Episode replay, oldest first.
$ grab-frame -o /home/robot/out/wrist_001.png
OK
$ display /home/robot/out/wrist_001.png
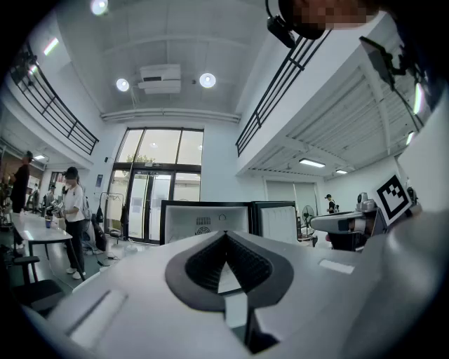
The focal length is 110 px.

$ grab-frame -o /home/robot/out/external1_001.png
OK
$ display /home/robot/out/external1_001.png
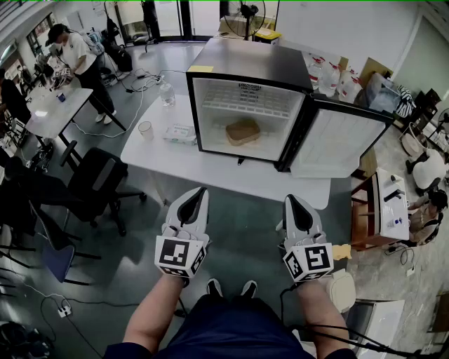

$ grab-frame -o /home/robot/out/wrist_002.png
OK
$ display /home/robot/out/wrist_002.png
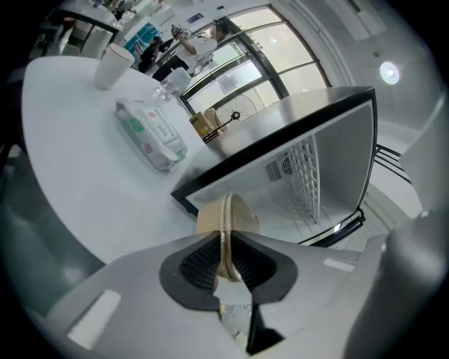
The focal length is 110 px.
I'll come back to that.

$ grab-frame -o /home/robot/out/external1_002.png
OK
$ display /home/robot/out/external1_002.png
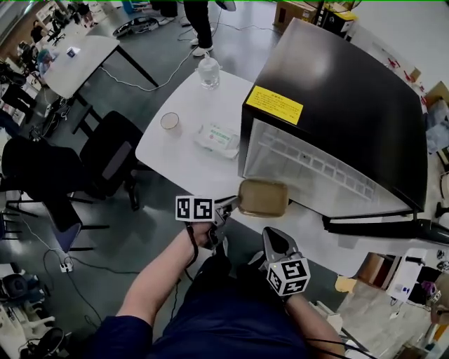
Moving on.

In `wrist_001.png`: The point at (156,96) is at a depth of 2.97 metres.
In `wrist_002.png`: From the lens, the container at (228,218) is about 0.11 metres away.
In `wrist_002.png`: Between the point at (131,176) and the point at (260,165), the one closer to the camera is the point at (131,176).
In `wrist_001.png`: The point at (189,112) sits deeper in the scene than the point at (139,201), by 0.56 metres.
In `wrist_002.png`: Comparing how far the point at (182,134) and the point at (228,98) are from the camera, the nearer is the point at (182,134).
